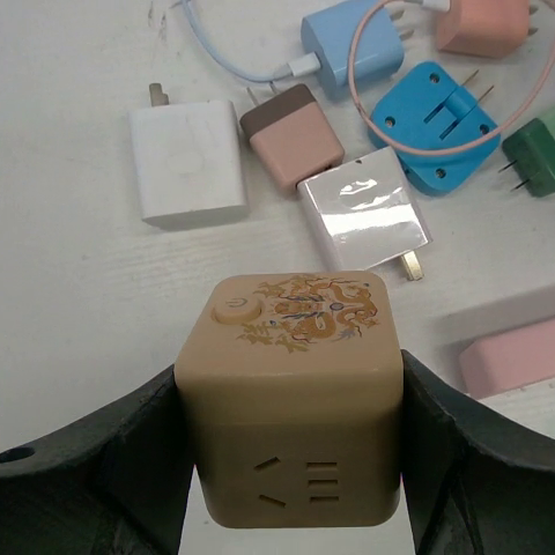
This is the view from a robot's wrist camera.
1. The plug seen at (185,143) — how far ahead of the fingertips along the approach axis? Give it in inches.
About 4.7 inches, forward only.
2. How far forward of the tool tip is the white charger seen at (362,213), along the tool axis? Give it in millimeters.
99 millimeters.
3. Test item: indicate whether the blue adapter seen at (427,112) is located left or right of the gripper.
right
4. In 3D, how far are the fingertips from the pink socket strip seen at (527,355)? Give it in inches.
About 5.1 inches from the pink socket strip seen at (527,355).
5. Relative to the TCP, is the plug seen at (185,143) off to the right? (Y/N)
N
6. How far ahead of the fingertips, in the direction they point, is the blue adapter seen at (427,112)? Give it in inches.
6.0 inches or so.
